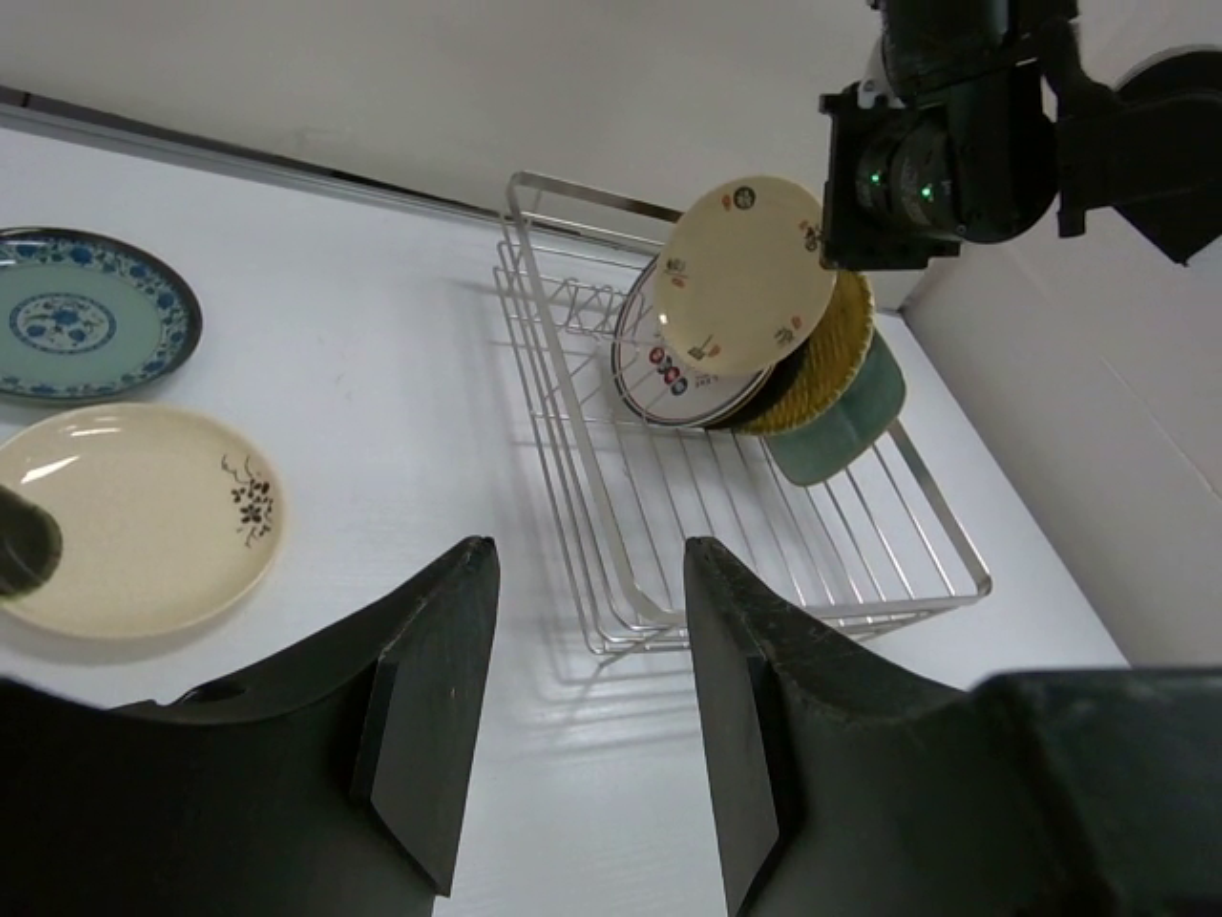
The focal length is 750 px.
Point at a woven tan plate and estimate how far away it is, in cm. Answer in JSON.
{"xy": [837, 348], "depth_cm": 60.0}
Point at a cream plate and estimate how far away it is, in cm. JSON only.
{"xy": [163, 501], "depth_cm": 42.8}
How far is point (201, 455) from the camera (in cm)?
45.3
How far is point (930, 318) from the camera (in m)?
1.052
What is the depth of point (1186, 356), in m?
0.771
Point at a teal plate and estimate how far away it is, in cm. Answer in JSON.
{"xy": [100, 319], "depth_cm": 47.8}
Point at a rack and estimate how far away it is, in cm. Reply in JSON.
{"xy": [867, 549], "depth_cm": 67.9}
